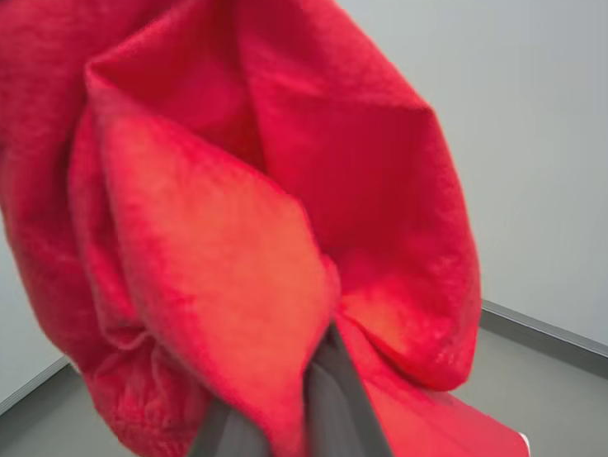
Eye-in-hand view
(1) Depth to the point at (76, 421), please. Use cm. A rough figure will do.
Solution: Depth: 56 cm.
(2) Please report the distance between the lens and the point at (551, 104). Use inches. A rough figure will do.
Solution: The point at (551, 104) sits about 18 in away.
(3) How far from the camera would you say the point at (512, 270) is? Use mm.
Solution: Roughly 576 mm.
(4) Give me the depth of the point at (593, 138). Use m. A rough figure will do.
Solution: Estimated at 0.45 m.
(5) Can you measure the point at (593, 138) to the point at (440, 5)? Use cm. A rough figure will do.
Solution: About 22 cm, straight-line.
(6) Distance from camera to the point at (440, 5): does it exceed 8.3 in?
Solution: yes
